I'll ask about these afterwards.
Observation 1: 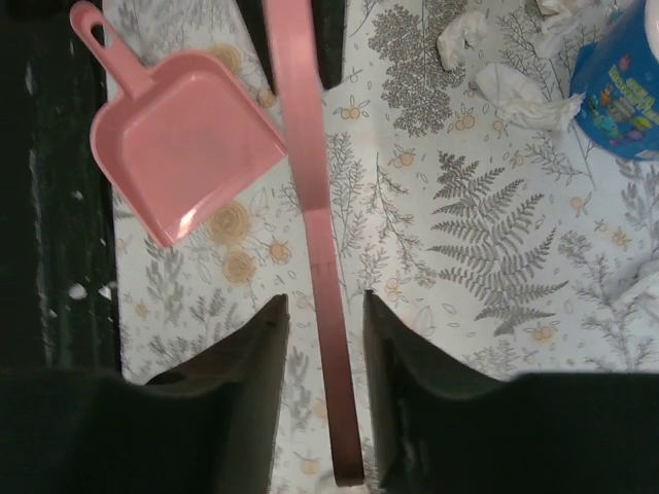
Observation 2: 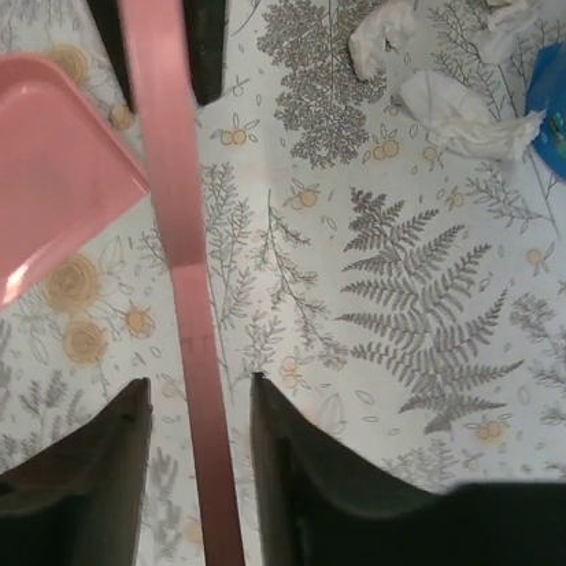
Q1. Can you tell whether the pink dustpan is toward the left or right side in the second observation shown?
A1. left

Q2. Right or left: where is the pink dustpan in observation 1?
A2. left

